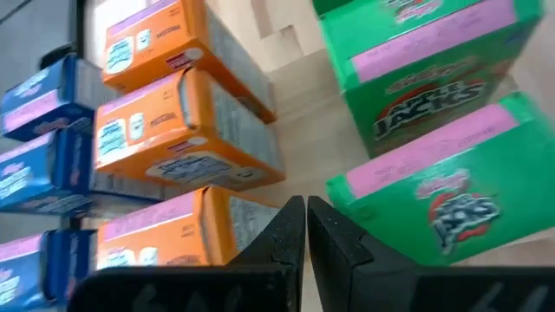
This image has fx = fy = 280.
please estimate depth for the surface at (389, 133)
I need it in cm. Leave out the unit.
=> 16.9
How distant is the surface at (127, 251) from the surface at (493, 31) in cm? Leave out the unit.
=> 17.3
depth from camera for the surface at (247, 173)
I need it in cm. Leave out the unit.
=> 20.8
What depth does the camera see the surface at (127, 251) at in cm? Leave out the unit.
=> 12.9
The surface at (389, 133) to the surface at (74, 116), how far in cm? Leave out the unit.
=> 21.6
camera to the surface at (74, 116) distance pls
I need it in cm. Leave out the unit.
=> 19.9
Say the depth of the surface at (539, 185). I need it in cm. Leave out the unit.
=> 8.3
